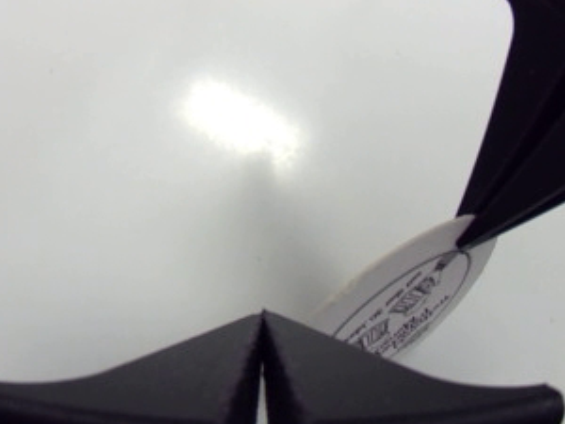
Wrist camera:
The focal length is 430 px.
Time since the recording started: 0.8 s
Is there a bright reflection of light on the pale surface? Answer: Yes, there is a bright reflection on the pale surface.
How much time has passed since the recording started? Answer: 0.8 s has passed since the recording started.
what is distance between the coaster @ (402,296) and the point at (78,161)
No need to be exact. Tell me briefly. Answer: About 137 millimetres, straight-line.
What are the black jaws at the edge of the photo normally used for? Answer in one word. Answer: Gripping
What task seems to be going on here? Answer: The gripper seems to be picking up or placing a flat, round white disc with dark printing on it.
